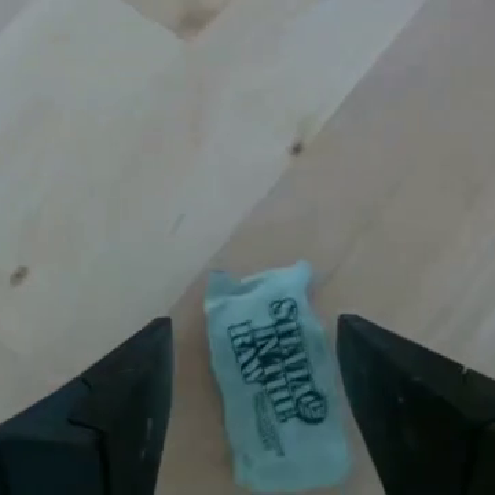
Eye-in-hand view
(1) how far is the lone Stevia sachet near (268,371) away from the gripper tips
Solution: 1.3 cm
